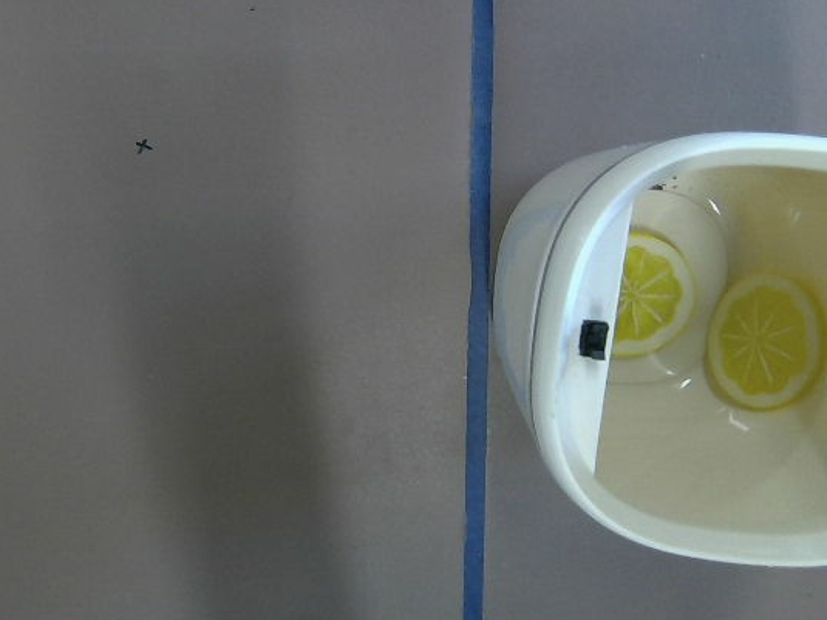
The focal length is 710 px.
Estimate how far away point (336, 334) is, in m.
0.36
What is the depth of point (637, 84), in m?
0.34
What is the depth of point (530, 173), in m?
0.35
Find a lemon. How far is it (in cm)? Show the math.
Location: (762, 340)
Opposite edges: (765, 274), (765, 408)
Size in the image = 408 - 274 = 134 px
Physical size: about 6.0 cm
Depth = focal length * physical size / size in the image = 710 * 6.0 / 134 = 31.8 cm
